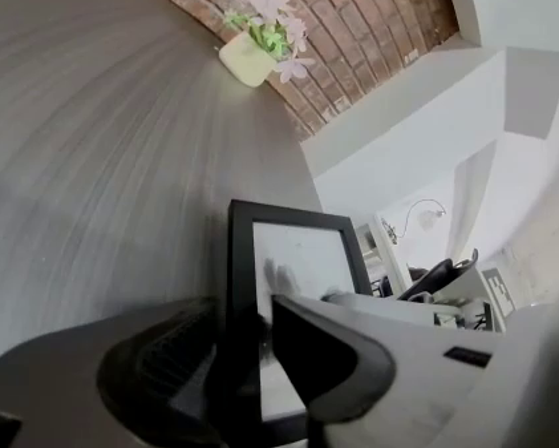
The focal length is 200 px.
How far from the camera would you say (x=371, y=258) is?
69.25 inches

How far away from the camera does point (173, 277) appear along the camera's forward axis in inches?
3.77

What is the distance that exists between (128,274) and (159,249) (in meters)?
0.022

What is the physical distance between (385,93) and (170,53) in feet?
2.211

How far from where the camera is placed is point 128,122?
0.100 m

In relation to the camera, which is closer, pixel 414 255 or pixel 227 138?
pixel 227 138

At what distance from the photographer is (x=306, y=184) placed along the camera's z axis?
1.121 ft

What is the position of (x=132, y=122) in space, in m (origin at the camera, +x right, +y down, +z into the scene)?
(-0.100, -0.068, 0.103)

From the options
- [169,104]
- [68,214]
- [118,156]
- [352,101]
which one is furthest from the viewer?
[352,101]

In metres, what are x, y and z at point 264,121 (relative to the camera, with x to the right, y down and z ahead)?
(-0.022, -0.181, 0.326)

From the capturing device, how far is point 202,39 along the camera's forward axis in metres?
0.290

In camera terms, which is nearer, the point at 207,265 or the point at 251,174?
the point at 207,265

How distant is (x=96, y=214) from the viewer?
0.071 meters

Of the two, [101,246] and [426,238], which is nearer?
[101,246]

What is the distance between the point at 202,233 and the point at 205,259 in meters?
0.018

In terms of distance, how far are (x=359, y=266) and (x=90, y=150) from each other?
203mm

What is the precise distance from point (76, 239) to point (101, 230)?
1.3 cm

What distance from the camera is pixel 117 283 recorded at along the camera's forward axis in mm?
71

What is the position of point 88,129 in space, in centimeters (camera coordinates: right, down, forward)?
(-10.9, -5.2, 7.5)

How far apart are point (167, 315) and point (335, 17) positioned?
714 millimetres

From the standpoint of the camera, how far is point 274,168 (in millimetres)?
262

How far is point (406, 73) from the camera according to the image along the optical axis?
0.530 m

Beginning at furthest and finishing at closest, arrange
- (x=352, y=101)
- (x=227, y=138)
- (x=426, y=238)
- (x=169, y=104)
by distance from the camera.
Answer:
(x=426, y=238)
(x=352, y=101)
(x=227, y=138)
(x=169, y=104)
